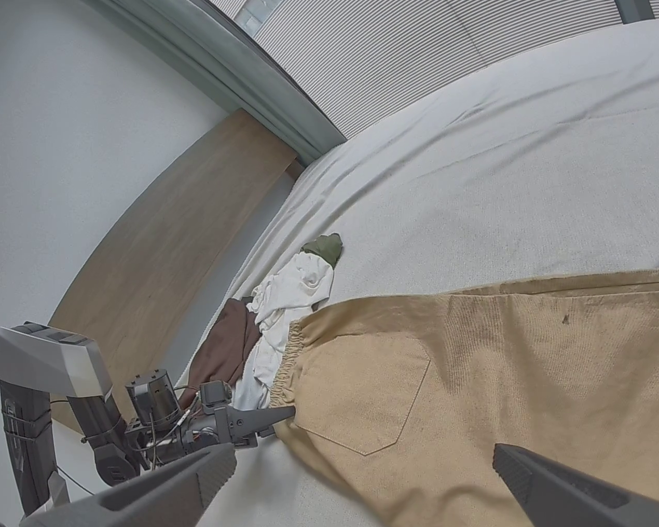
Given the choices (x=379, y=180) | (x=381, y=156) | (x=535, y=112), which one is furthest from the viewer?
(x=381, y=156)

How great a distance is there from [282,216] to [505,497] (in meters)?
1.105

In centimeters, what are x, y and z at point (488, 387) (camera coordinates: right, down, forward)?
(12.8, 9.7, 17.9)

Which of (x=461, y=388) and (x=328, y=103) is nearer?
(x=461, y=388)

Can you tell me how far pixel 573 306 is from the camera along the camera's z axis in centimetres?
16.3

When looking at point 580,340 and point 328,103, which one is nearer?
point 580,340

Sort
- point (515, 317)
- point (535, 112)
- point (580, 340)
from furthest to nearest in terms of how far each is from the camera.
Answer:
point (535, 112) → point (515, 317) → point (580, 340)

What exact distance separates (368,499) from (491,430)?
4.37 inches

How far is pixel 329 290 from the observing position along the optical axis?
0.471 metres

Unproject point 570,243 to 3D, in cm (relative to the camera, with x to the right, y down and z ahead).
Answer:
(23.4, -3.0, 20.6)

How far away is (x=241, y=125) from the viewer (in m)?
1.262

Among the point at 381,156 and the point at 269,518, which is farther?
the point at 381,156

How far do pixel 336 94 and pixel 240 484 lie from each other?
143.8cm

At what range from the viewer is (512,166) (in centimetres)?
33.6

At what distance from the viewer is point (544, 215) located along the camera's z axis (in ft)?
0.817

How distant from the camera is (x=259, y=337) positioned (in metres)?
0.502

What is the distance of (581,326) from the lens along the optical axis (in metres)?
0.149

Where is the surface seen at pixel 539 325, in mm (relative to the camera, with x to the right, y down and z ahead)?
(171, 44, 175)

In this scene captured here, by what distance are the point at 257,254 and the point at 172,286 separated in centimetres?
33.2

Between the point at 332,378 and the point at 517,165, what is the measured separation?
38.4 cm

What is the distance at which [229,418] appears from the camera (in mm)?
260

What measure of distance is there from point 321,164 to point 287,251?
0.638 metres

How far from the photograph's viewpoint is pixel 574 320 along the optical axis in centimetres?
15.6
